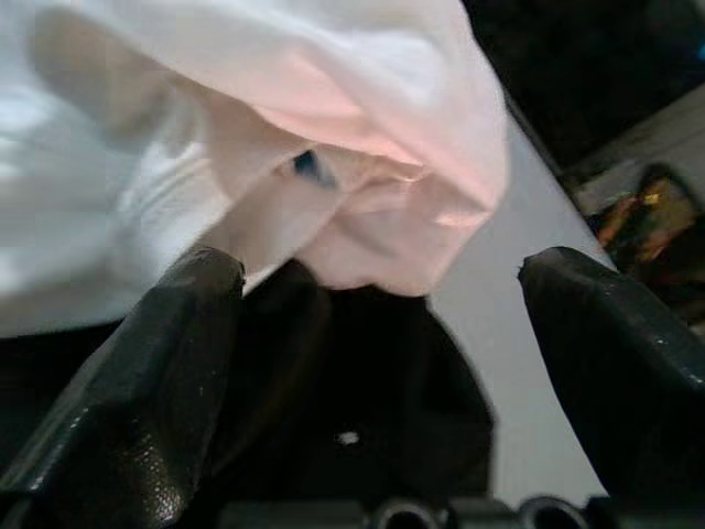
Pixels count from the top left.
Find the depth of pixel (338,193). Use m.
0.143
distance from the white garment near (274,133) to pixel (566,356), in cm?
8.8
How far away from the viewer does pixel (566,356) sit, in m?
0.082
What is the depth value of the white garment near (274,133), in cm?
12.1
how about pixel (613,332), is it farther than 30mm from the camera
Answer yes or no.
Yes
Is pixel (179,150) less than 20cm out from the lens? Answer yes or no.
Yes
